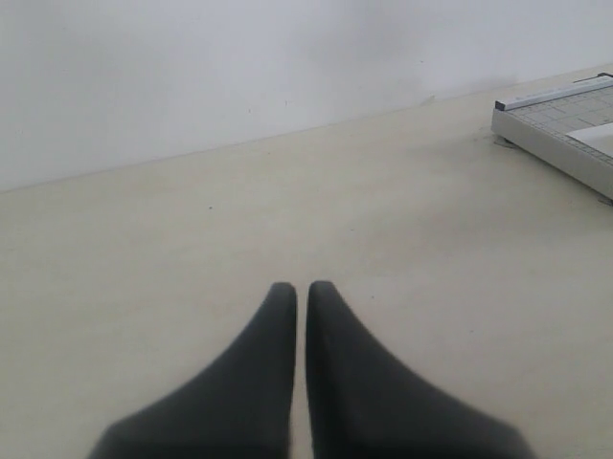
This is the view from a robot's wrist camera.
<question>Camera distance of the board at pixel [556, 129]? Report lengths in inches.</question>
<answer>Roughly 20.2 inches from the viewpoint.</answer>
<question>how far is it the board at pixel [556, 129] to pixel [249, 294]
Report lengths in inches.</question>
<answer>Roughly 15.0 inches.</answer>
<question>Tell me the distance from the viewpoint to pixel [56, 209]. Report lengths in inches.</question>
<answer>The camera is 22.6 inches from pixel [56, 209].</answer>
<question>For pixel [426, 228] and pixel [402, 402], which is farther from the camera?</question>
<answer>pixel [426, 228]</answer>
